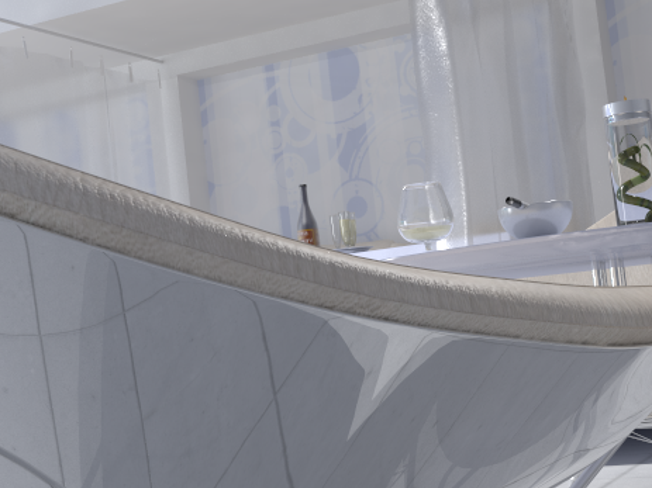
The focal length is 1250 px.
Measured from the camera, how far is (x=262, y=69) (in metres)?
6.52

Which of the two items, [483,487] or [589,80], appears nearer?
[483,487]

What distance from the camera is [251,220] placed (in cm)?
653

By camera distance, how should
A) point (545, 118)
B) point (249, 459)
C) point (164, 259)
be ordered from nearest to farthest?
point (164, 259) → point (249, 459) → point (545, 118)

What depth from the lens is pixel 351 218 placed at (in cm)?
497

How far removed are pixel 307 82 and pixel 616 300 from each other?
18.3 feet

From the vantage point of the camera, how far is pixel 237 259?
735mm

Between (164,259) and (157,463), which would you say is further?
(157,463)

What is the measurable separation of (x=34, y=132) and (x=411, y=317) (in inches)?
194

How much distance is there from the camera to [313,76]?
20.9 ft

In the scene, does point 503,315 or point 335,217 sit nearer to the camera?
point 503,315

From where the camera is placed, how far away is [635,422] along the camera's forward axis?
1067 mm

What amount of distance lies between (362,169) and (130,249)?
18.2 ft

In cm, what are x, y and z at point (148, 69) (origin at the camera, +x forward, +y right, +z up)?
(659, -94, 92)

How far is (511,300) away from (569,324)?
54 mm

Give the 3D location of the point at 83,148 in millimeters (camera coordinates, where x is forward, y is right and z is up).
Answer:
(5851, -1137, 449)

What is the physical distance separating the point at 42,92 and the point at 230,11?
0.94m

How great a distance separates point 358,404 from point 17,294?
0.73 feet

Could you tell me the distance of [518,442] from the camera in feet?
2.99

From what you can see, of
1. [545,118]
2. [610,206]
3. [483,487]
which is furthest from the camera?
[610,206]

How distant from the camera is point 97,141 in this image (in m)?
5.99

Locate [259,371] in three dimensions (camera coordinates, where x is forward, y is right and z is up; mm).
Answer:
(767, -41, -79)

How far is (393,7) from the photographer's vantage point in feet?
19.6
